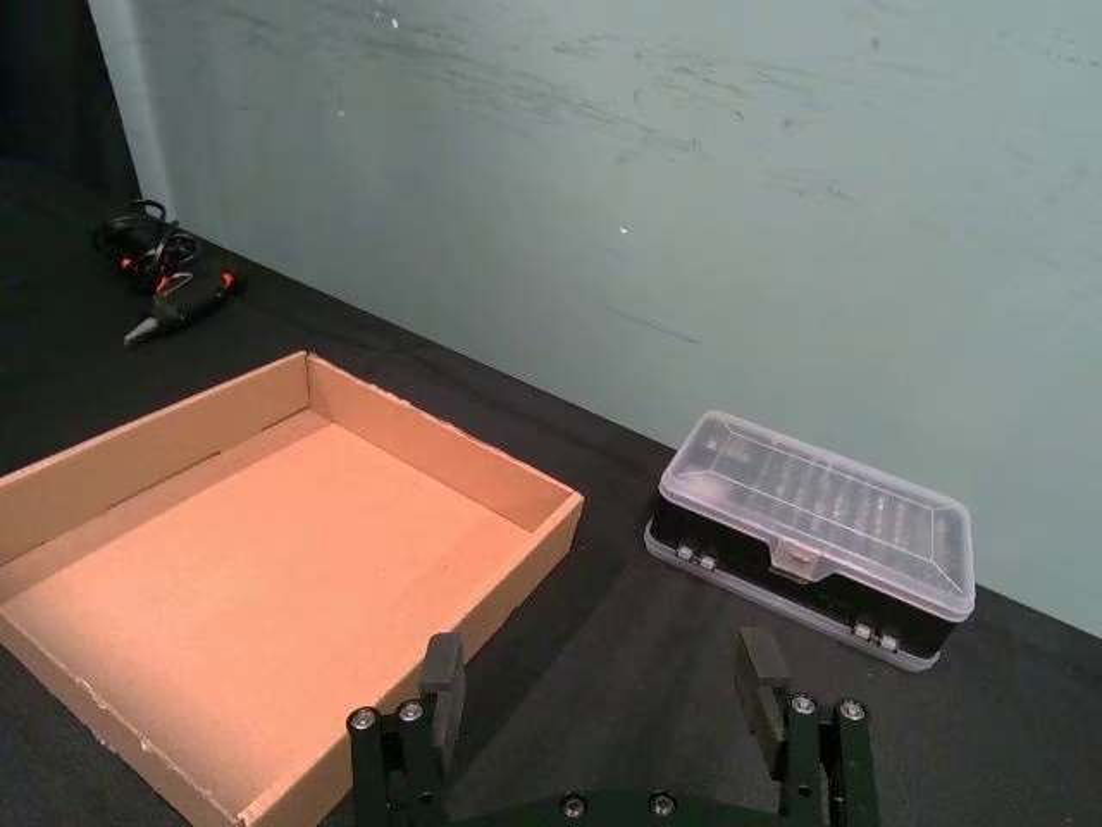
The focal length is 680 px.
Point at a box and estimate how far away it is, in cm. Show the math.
Location: (235, 569)
Edges: (90, 726), (393, 397)
Apparent span = √((393 - 90)² + (726 - 397)²) = 447 px
True span ≈ 20.7 cm
Depth = focal length × true span / apparent span = 680 × 20.7 / 447 = 31.5 cm
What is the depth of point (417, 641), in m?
0.300
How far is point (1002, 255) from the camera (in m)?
0.535
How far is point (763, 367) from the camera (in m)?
0.681
